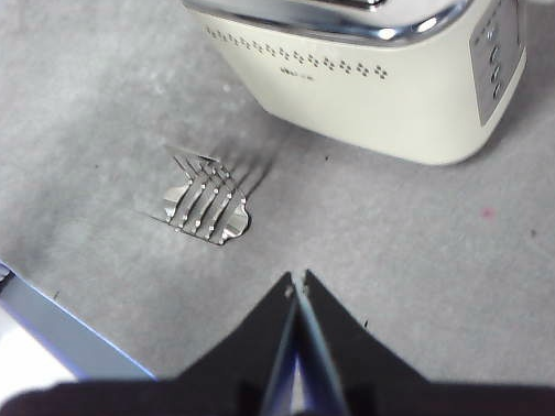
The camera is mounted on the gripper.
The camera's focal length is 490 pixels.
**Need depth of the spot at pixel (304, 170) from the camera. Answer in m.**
about 0.499 m

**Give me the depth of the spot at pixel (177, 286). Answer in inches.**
about 20.0 in

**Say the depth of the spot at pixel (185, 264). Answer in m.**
about 0.513 m

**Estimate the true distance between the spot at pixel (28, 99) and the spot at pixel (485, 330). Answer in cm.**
about 69.7 cm

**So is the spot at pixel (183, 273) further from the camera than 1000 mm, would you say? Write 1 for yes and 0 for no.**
0

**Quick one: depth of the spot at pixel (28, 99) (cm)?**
about 75.3 cm

